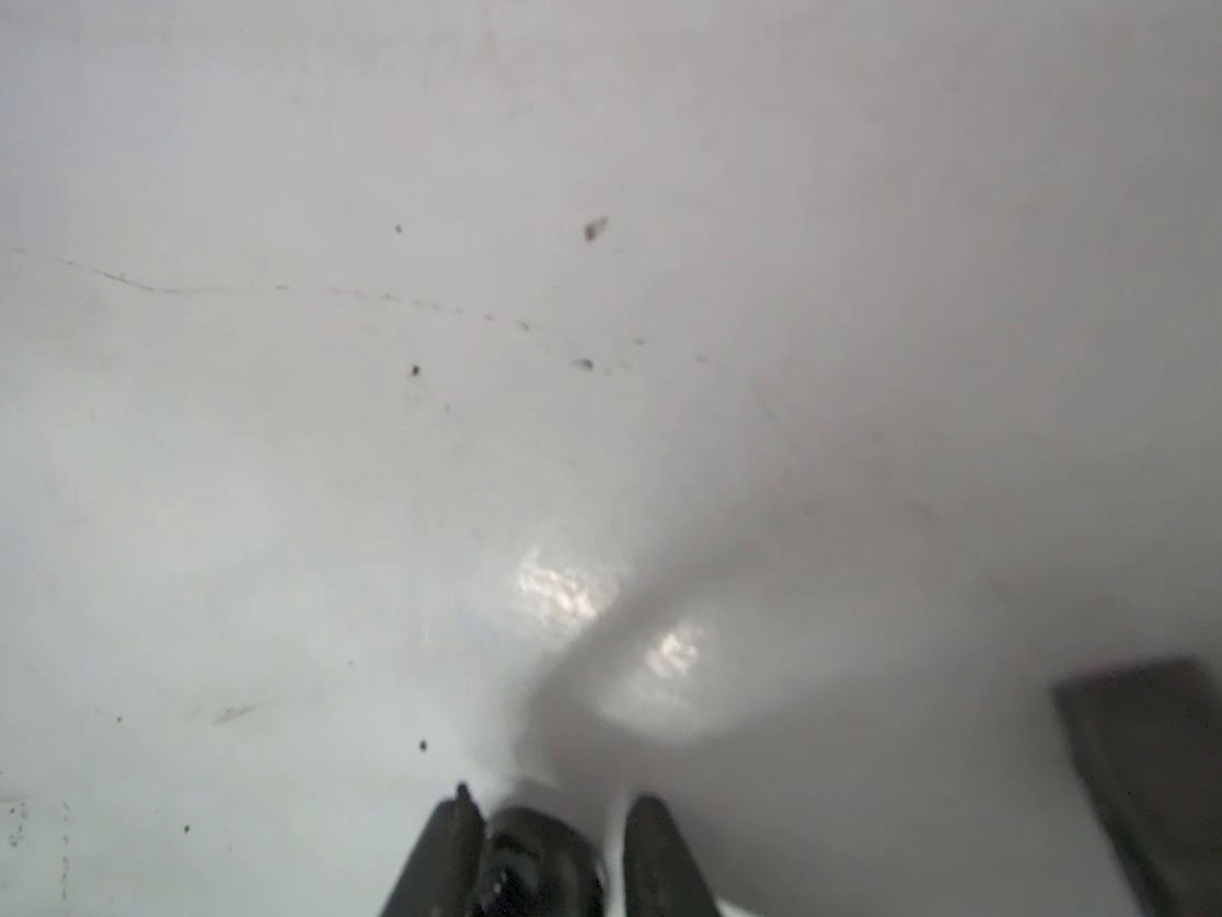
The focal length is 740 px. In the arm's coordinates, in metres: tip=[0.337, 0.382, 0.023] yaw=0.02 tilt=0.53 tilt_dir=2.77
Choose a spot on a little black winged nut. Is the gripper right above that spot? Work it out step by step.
Little black winged nut: pixel (544, 896)
Going straight down, the gripper lands at: (566, 794)
Gap right in the picture ≈ 0.000 m
Gap up in the picture ≈ -0.012 m
Picture right, in the arm's axes = (cos(yaw), sin(yaw)) = (cos(0.02), sin(0.02)) = (1.000, 0.020)
Picture up, in the arm's axes = (-sin(yaw), cos(yaw)) = (-0.020, 1.000)
Move = gap right * picture right + gap up * picture up = 0.000 * (1.000, 0.020) + (-0.012) * (-0.020, 1.000) = (0.000, -0.012) m
Target = tip + move = (0.337, 0.382) + (0.000, -0.012) = (0.337, 0.370) m
Length of the move = sqrt(0.000^2 + (-0.012)^2) = 0.012 m
Lined up (within 0.02 m)? 0.012 < 0.02, so yes
